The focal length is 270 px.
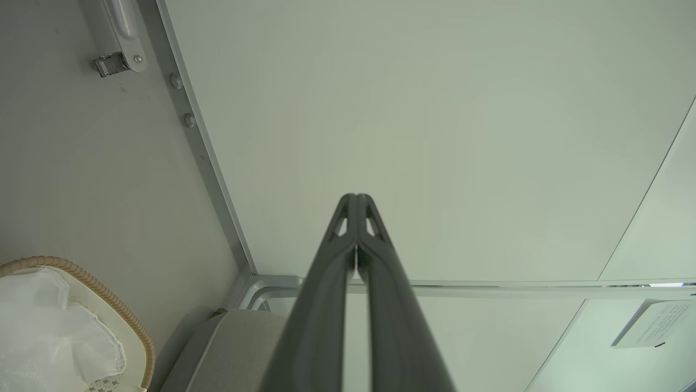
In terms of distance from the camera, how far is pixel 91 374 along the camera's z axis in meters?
0.369

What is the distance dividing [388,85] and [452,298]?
70.1 cm

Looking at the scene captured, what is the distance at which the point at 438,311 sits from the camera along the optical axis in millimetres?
918

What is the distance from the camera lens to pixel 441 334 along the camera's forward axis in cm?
98.0

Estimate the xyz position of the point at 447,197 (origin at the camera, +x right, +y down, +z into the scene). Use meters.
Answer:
(0.257, 0.023, 0.699)

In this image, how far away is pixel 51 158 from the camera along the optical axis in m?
0.375

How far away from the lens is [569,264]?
736 mm

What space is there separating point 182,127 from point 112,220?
0.885ft

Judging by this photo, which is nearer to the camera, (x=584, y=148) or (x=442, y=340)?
(x=584, y=148)

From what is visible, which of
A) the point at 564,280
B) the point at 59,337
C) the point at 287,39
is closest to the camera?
the point at 59,337

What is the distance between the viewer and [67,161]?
398 mm

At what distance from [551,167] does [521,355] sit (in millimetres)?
797

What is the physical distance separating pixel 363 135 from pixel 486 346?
0.931 metres

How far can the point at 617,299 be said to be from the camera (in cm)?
76.5

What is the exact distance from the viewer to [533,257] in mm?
745

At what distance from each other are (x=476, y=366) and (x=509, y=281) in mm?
512

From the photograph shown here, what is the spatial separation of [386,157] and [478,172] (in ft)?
0.747

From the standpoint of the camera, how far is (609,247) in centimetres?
68.6

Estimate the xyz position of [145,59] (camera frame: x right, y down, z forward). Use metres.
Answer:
(-0.374, -0.238, 0.474)

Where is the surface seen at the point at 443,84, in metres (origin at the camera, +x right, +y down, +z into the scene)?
(0.199, -0.219, 0.558)

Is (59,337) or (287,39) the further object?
(287,39)

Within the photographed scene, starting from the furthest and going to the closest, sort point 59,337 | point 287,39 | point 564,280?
1. point 564,280
2. point 287,39
3. point 59,337

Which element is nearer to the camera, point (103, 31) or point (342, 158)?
point (103, 31)
